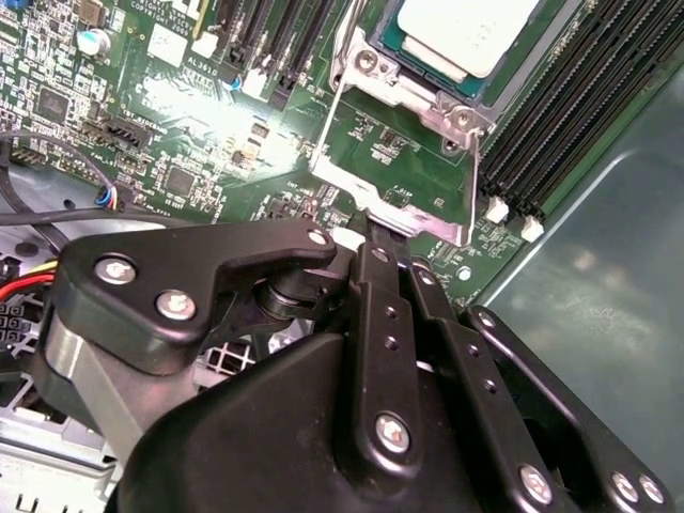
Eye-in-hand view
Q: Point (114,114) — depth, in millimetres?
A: ~179 millimeters.
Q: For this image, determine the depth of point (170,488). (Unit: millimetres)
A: ~49 millimeters.
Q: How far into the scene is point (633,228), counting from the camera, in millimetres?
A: ~162 millimeters.
